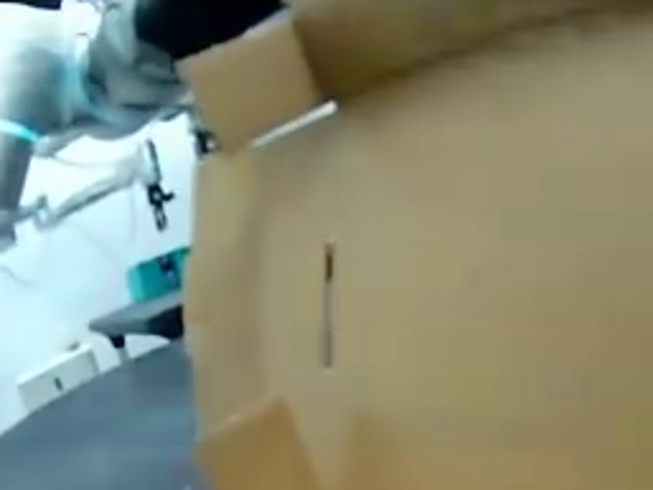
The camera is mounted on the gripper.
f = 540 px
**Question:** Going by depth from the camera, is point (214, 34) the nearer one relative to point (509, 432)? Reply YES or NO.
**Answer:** NO

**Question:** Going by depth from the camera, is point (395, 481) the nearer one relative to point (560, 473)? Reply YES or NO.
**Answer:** NO

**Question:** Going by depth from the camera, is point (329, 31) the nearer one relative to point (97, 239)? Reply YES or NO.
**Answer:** YES

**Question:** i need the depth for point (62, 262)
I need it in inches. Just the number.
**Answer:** 92.5

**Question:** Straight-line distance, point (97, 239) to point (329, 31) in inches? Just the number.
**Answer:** 94.8

